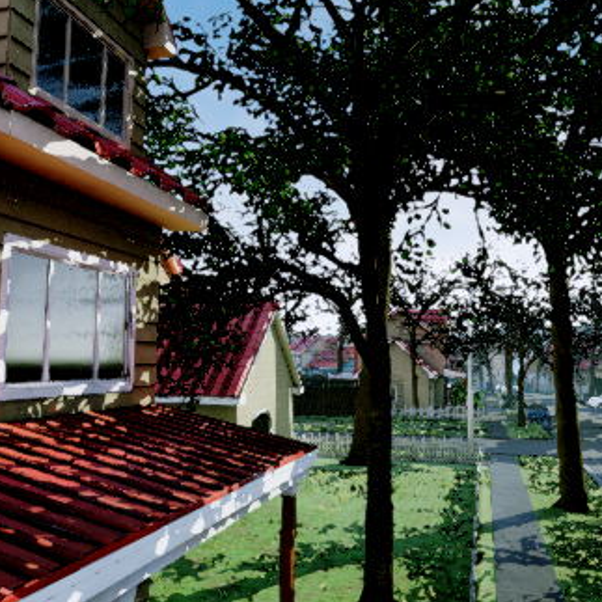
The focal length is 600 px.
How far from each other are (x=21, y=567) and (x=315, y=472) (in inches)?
891

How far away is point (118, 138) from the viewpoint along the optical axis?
6.71 m

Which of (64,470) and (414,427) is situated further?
(414,427)

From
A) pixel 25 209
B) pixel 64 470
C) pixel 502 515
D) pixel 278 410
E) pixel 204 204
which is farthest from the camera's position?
pixel 278 410

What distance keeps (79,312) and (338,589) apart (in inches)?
328

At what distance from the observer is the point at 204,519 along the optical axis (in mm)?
4021

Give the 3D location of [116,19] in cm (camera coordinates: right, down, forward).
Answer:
(-204, -312, 671)

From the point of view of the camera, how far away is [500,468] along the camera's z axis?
2570cm

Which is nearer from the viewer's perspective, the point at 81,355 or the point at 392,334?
the point at 81,355

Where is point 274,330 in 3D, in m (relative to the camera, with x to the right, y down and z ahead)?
(-0.98, 1.17, 23.05)

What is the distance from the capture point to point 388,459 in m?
10.6

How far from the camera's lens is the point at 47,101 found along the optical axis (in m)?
5.46

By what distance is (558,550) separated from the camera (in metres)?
14.3

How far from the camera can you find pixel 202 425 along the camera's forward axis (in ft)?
21.4

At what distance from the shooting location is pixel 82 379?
611 cm

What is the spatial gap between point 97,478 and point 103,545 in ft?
3.78

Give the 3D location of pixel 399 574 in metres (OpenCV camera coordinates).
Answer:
(2.09, 5.76, 12.42)

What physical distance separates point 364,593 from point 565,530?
8.62m

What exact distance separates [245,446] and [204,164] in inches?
705

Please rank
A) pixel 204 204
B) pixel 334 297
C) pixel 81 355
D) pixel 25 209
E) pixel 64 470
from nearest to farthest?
1. pixel 64 470
2. pixel 25 209
3. pixel 81 355
4. pixel 204 204
5. pixel 334 297

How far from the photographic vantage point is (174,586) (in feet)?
38.9

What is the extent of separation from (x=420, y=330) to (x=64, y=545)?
5421 cm

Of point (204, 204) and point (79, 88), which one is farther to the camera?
point (204, 204)
